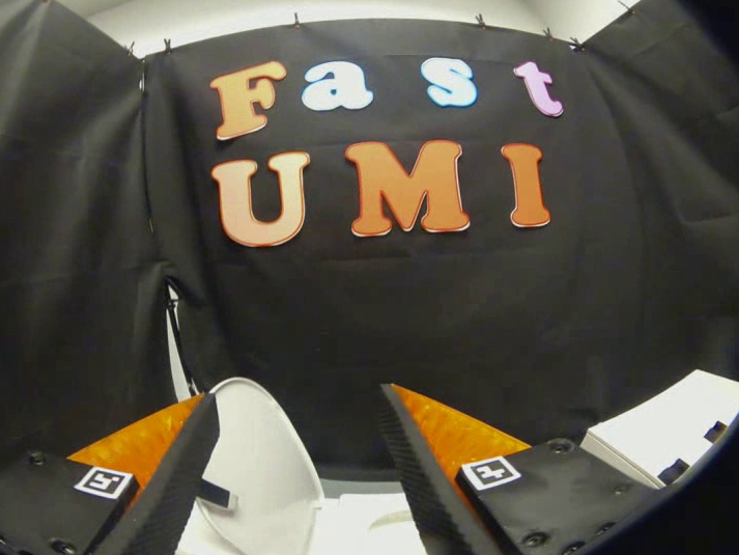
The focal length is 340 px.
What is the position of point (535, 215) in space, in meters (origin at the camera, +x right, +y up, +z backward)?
(0.587, 0.231, -1.068)

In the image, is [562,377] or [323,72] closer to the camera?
[323,72]

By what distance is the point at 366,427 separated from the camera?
3.915 feet

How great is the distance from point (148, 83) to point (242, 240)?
861mm

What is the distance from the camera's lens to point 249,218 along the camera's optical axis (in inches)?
41.65

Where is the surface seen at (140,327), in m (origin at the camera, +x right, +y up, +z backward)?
(-0.761, -0.209, -0.951)

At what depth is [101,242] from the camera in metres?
0.793

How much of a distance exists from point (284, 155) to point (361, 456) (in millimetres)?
1355

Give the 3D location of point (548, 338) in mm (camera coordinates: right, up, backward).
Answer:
(678, -262, -1126)

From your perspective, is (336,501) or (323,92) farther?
(323,92)

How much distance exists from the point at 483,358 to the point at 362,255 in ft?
1.942

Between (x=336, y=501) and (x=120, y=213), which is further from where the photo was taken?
(x=120, y=213)

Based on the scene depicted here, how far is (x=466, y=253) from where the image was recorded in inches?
42.11

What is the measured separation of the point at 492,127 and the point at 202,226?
1.105 meters

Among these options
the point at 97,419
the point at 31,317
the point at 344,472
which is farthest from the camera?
the point at 344,472

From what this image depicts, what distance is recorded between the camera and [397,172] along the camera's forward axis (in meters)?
1.022

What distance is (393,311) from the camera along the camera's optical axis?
3.584ft

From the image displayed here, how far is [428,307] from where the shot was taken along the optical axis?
1090 millimetres

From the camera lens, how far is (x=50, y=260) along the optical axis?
595mm

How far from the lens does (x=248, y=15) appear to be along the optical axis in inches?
36.23

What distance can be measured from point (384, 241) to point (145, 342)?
899mm

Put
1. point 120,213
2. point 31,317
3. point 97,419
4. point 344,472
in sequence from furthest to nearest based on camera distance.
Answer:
point 344,472 > point 120,213 > point 97,419 > point 31,317

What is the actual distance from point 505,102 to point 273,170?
889 mm
